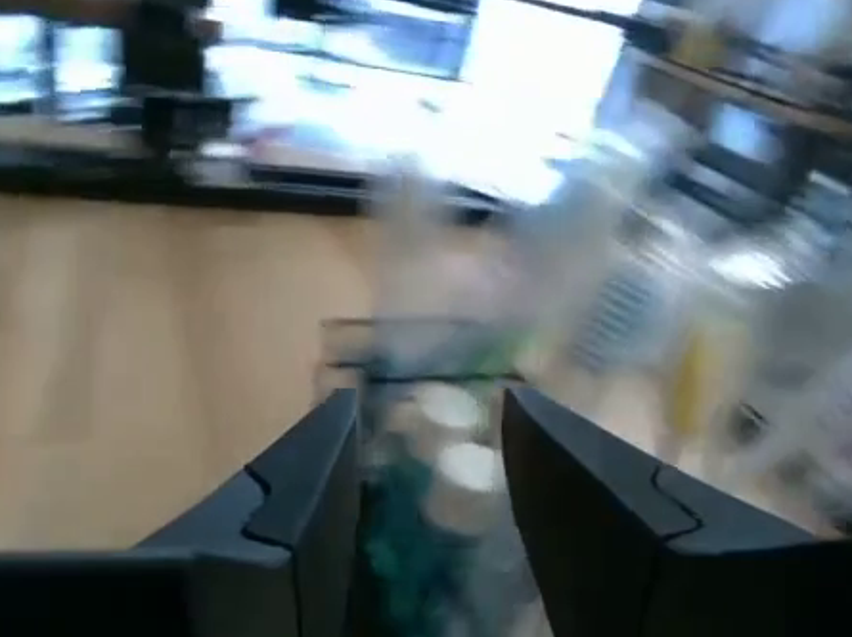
measured fingertip distance to the blurred caddy @ column 426, row 425: 0.11 m.
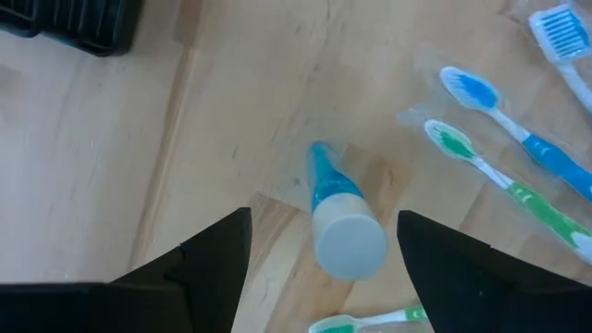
measured fingertip distance to the small blue bottle @ column 338, row 220: 0.02 m.
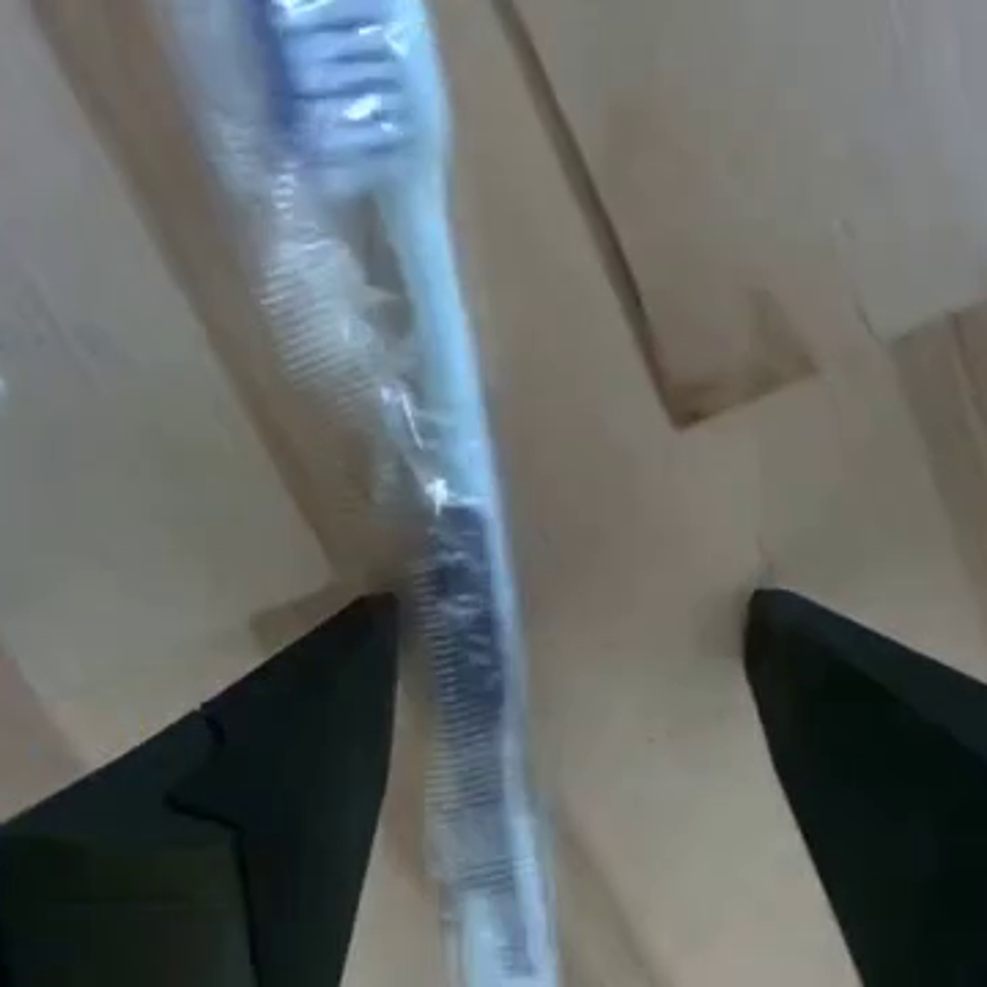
measured fingertip distance to the slim wrapped handle @ column 445, row 549: 0.02 m.
